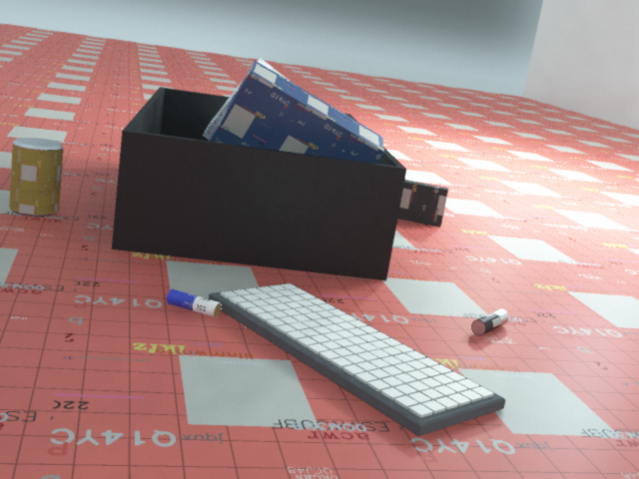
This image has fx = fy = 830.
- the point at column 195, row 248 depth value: 118 cm
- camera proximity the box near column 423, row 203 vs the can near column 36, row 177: the can
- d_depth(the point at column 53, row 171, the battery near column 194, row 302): 28 cm
